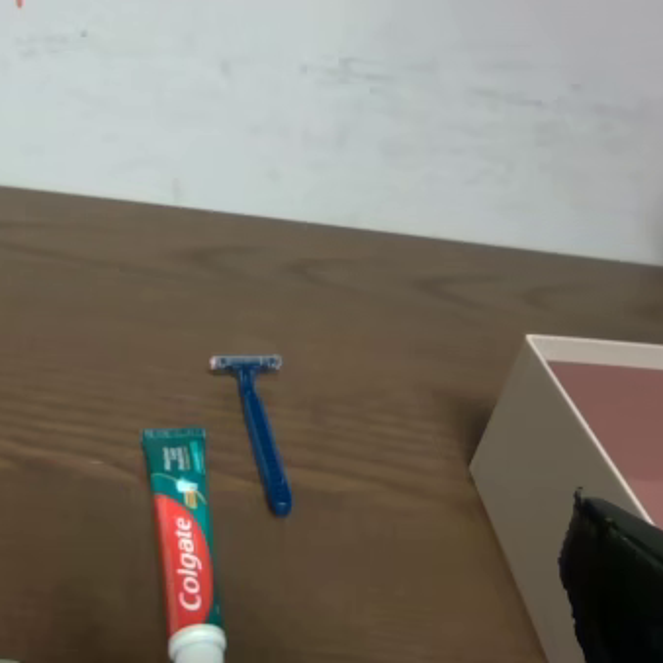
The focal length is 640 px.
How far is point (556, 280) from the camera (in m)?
0.581
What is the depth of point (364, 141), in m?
0.580
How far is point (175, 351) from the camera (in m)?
0.419
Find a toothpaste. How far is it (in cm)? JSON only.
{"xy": [173, 444], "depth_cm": 32.7}
